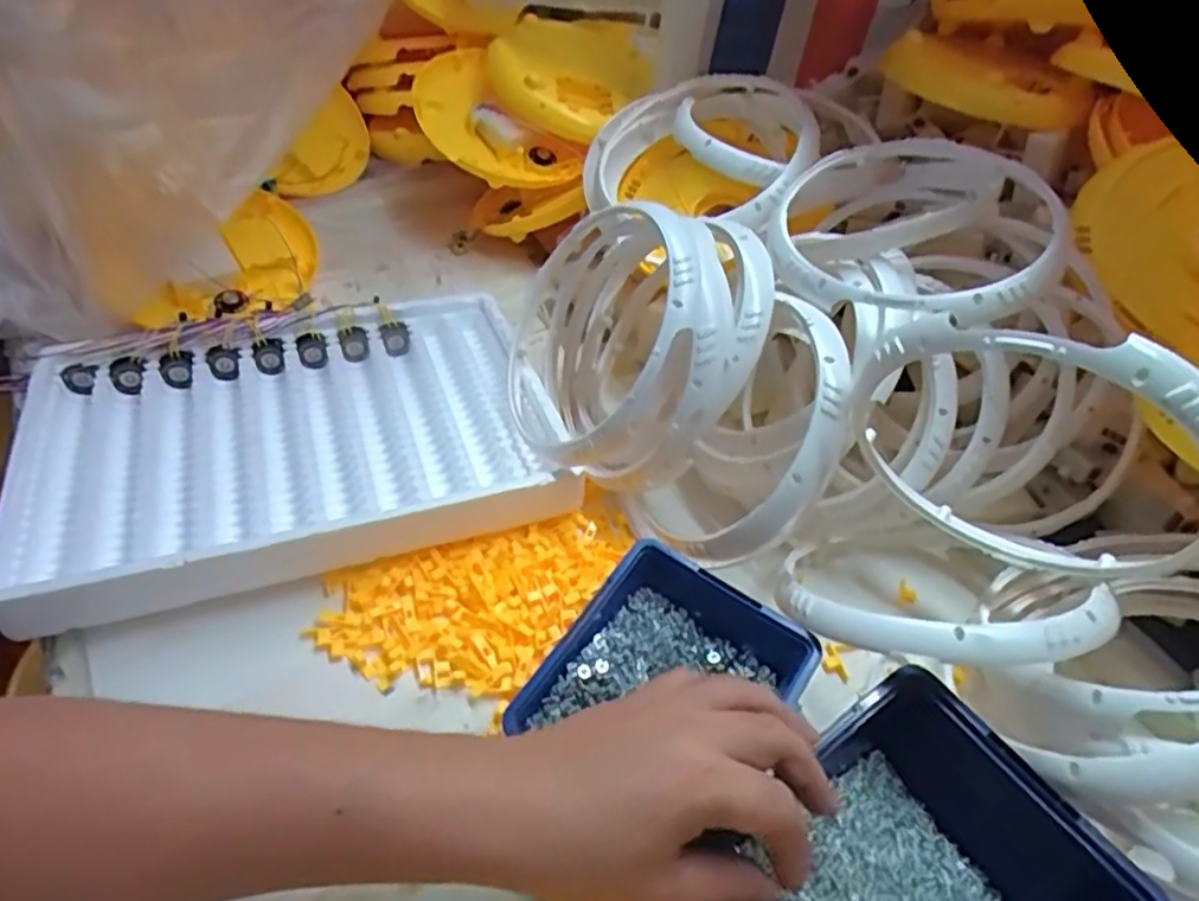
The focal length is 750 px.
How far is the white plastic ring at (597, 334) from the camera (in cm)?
50.9
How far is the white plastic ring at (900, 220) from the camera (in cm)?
48.3
